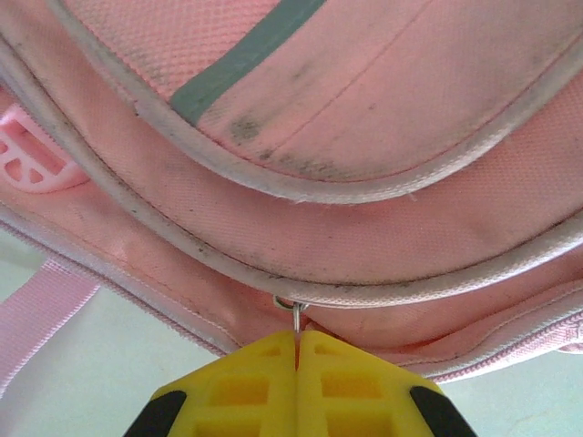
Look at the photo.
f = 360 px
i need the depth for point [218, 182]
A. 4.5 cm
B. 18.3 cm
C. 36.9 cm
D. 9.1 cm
D.
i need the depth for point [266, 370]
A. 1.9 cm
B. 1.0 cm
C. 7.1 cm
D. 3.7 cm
C.
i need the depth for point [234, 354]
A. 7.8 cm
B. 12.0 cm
A.
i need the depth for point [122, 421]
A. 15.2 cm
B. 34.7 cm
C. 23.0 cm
A.
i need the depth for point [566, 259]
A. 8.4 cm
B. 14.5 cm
A.
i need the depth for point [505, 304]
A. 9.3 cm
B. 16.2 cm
A.
